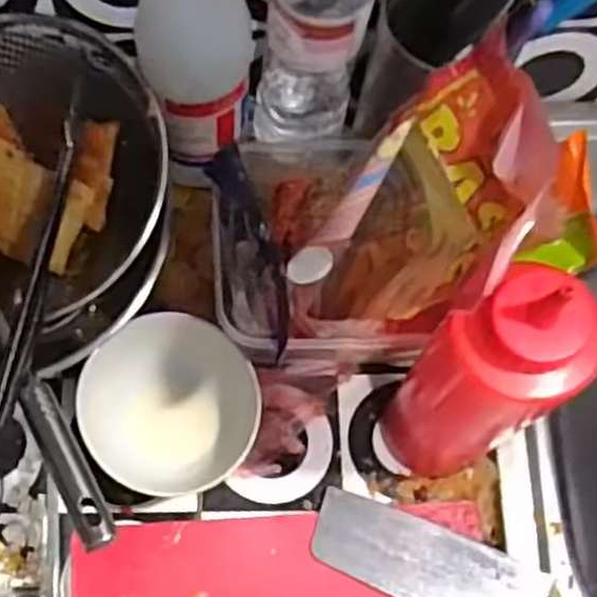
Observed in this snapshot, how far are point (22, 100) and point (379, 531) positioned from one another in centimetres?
37.9

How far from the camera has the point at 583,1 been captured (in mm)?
442

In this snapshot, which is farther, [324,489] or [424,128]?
[324,489]

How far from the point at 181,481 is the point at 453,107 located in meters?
0.28

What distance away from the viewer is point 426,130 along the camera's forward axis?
16.82 inches

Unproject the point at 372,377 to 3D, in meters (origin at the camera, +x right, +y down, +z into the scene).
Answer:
(0.052, 0.058, 0.573)

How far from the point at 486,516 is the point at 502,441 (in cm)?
5.3

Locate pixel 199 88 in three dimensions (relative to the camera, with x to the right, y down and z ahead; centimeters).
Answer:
(-6.3, -13.0, 51.2)

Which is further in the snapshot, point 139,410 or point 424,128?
point 139,410

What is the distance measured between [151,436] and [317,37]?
0.28 m

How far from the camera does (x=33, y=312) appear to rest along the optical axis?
1.514 ft

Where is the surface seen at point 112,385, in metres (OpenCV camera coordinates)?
(-0.128, 0.060, 0.530)

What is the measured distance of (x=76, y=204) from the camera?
1.692 feet

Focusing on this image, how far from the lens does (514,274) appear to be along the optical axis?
0.36 meters

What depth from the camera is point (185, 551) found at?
51.3 centimetres

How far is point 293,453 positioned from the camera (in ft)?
1.79

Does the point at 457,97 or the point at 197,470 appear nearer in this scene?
the point at 457,97

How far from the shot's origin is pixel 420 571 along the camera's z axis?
0.52m

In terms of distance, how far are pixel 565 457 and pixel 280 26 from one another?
0.39m

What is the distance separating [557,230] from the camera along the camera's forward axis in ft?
1.63

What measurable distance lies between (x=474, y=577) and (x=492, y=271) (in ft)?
0.83
